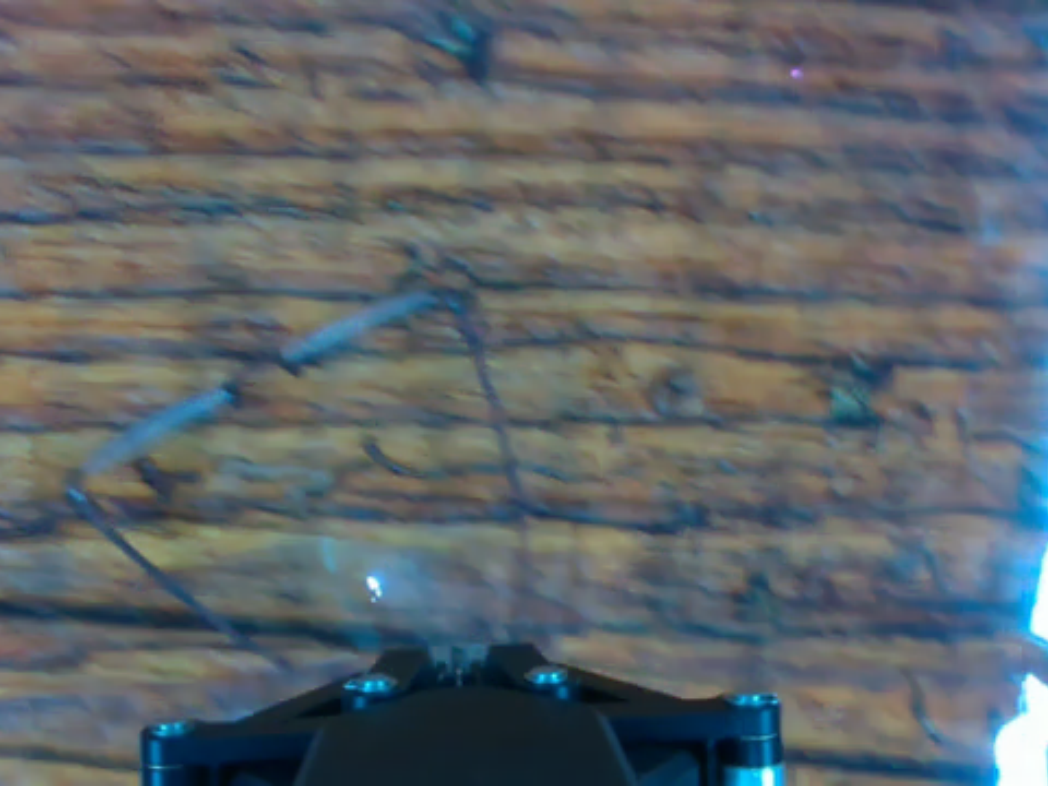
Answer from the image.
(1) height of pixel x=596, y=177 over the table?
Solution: ~0.0 centimeters.
